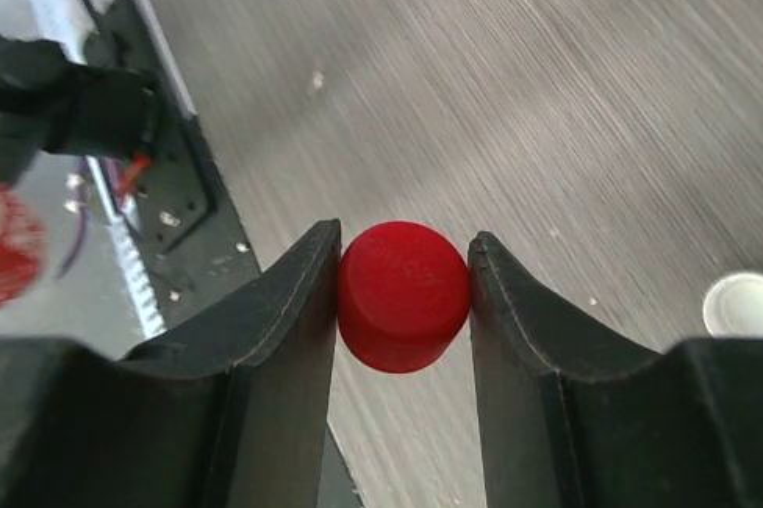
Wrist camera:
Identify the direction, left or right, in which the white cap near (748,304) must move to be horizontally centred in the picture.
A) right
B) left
B

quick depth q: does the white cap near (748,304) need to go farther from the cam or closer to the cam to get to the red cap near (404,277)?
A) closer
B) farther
A

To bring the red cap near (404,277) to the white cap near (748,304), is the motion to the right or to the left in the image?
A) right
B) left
A

